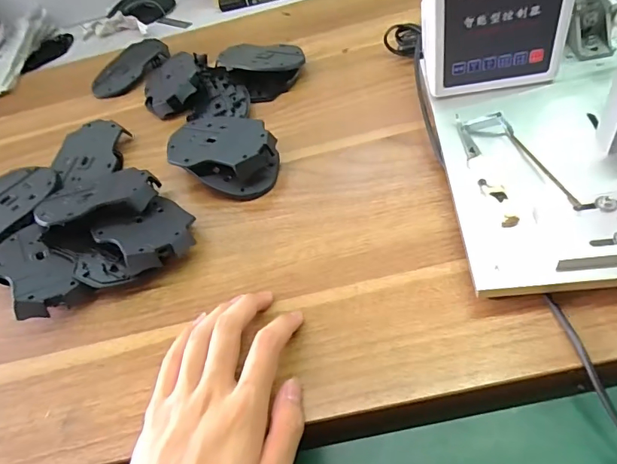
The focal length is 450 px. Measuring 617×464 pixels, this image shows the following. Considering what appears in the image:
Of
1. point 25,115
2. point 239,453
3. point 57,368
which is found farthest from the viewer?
point 25,115

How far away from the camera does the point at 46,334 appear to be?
1.202 feet

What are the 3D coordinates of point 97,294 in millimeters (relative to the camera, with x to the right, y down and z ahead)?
(-177, 53, 381)

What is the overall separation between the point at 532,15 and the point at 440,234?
188mm

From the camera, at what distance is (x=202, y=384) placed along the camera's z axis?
280 mm

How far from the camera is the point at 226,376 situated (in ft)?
0.93

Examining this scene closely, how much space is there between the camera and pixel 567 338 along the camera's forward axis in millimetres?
280

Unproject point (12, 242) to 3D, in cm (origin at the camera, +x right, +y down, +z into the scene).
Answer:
(-27.7, 0.9, 42.4)

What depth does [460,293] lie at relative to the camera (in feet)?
1.04

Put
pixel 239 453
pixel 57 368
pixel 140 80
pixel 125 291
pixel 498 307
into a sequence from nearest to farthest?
pixel 239 453 < pixel 498 307 < pixel 57 368 < pixel 125 291 < pixel 140 80

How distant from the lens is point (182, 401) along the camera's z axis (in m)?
0.28

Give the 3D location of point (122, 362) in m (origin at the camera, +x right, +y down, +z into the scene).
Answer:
(-0.139, 0.098, 0.339)

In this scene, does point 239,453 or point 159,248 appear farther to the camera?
point 159,248

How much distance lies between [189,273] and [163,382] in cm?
10.3

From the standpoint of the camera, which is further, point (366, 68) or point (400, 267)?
point (366, 68)

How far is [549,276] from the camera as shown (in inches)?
11.25

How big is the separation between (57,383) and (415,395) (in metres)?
0.26

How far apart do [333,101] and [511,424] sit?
0.36m

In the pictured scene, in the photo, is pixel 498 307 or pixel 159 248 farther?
pixel 159 248

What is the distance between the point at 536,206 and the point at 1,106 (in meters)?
0.71

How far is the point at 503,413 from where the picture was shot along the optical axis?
290mm

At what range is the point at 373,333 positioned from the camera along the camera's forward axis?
311mm

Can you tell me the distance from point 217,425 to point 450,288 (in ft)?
0.59
